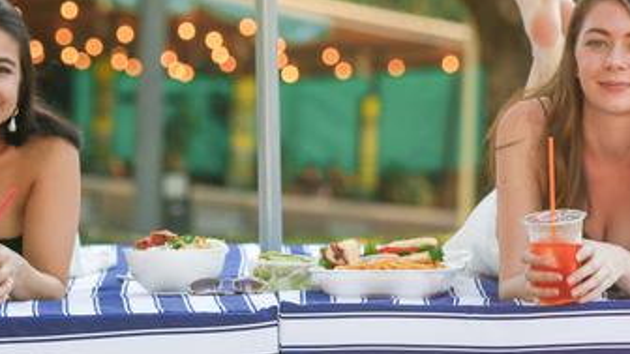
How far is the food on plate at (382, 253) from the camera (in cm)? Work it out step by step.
Opposite edges: (320, 255), (444, 253)
Physical span: about 28.9 cm
Span in pixels = sqrt((444 - 320)^2 + (255 - 253)^2) = 124 px
Focal length: about 1570 px
Distance = focal length * physical span / span in pixels = 1570 * 28.9 / 124 = 365.9 cm
